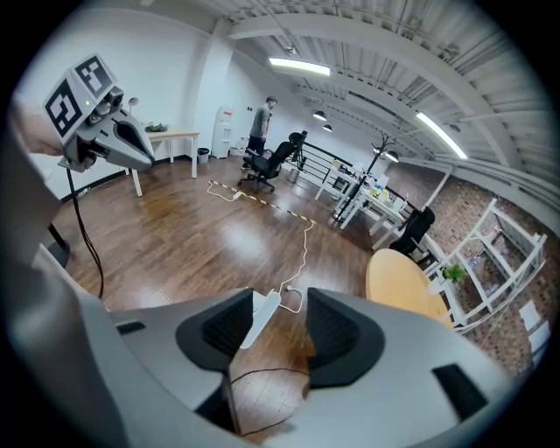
Can you measure point (297, 116) to point (353, 196) (m)? Round it.
approx. 5.0 m
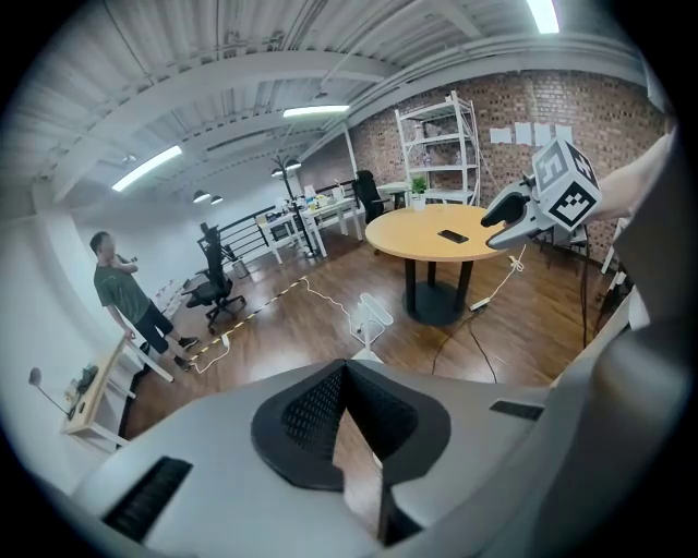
Can you measure point (437, 266) to point (418, 295) (m)? Round it.
approx. 0.6 m
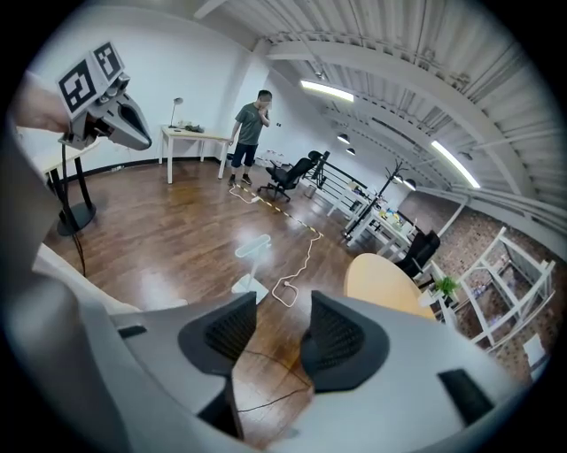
Can you measure point (369, 112) to the dustpan at (256, 286) (m)? Round it.
approx. 4.4 m
